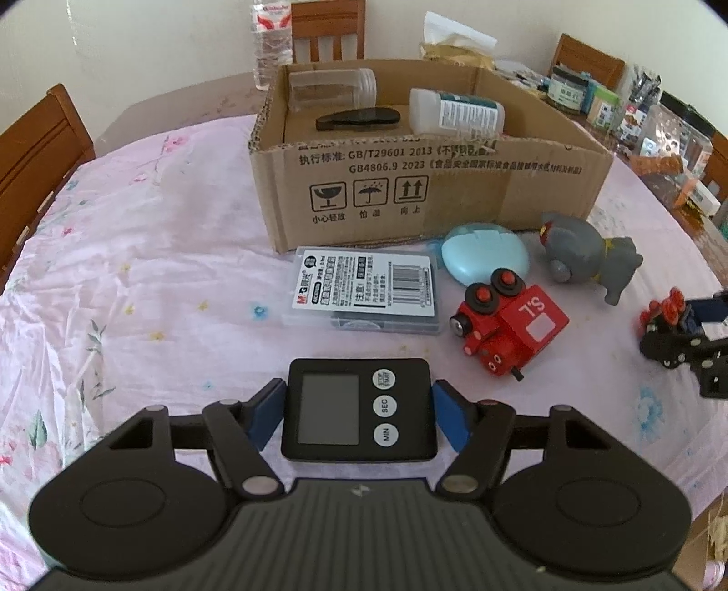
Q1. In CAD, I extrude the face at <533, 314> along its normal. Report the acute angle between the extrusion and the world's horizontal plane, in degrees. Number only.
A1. 87

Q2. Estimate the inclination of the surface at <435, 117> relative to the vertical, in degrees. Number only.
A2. 10

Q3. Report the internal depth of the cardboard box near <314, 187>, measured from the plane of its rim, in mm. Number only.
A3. 63

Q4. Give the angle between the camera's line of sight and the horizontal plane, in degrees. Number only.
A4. 52

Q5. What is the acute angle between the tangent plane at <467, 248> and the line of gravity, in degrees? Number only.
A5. 74

